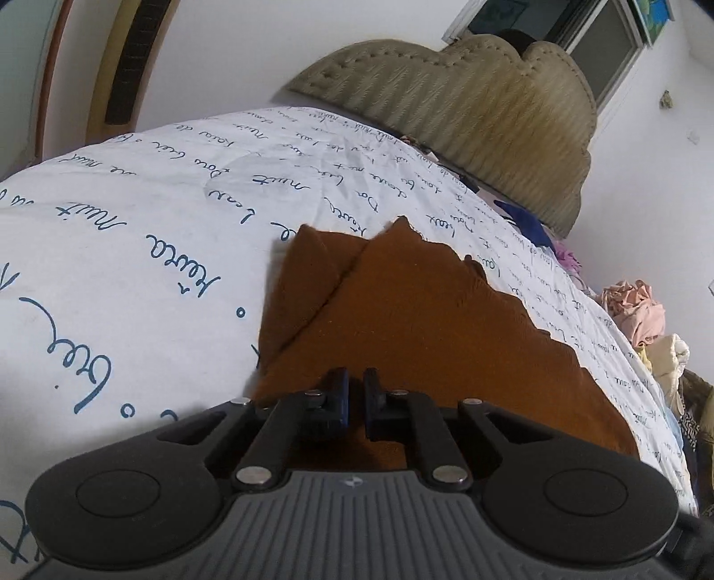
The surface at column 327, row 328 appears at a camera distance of 16.3 cm.
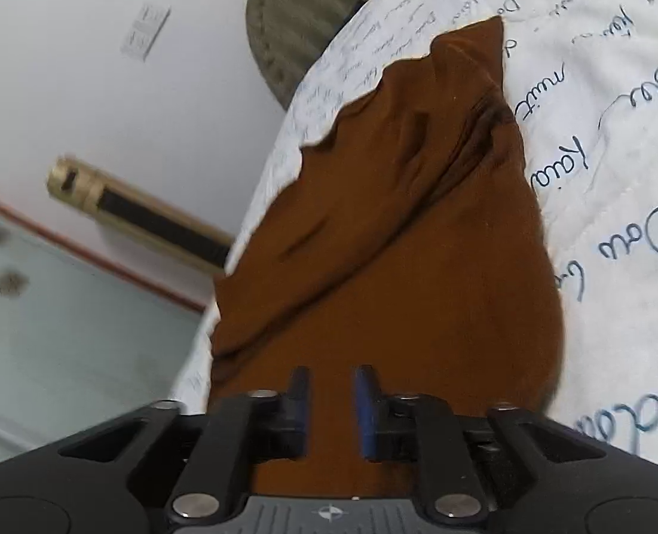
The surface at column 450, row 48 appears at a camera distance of 30.0 cm.
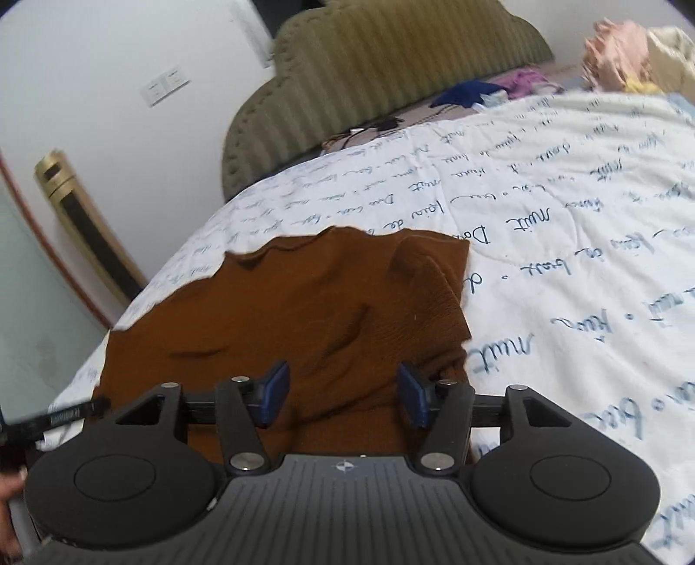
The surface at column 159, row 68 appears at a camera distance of 84.4 cm.
